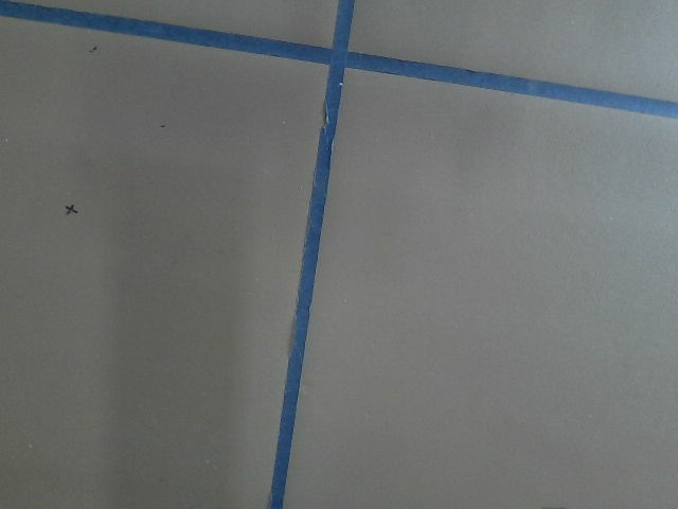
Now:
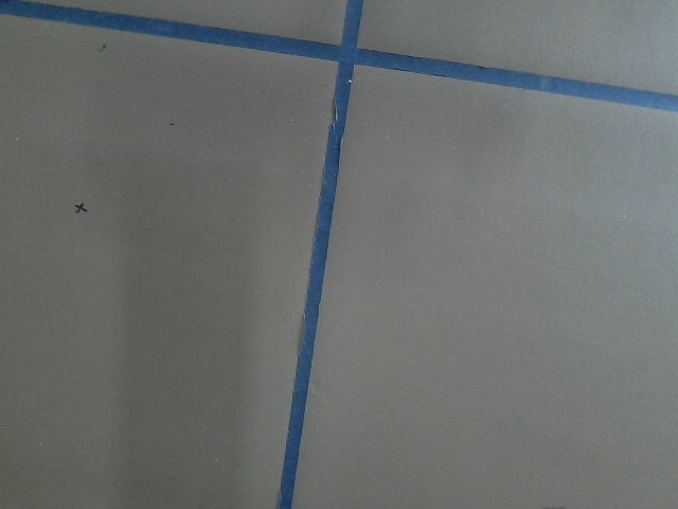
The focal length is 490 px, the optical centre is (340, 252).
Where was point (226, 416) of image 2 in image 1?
[217, 417]
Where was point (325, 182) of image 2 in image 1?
[316, 185]
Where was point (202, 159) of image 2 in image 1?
[194, 161]
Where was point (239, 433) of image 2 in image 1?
[231, 434]
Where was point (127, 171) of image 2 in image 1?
[118, 172]
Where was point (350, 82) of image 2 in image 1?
[341, 85]
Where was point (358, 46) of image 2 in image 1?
[349, 49]
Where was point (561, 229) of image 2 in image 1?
[550, 231]
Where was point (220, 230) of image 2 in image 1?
[212, 232]
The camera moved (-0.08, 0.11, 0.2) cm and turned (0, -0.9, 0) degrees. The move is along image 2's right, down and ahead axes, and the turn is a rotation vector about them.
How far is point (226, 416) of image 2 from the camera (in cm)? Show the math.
In image 1: (217, 417)
Lens distortion: small
Corrected for the turn = (217, 417) rotated by (0, 0.9, 0) degrees = (225, 416)
Shift in x = 225 − 226 = -1 px, too small to triangulate
Depth ≈ 35.5 cm
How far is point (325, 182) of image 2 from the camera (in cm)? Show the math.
In image 1: (316, 185)
Lens distortion: small
Corrected for the turn = (316, 185) rotated by (0, 0.9, 0) degrees = (324, 185)
Shift in y = 185 − 182 = 3 px, too small to triangulate
Depth ≈ 33.2 cm
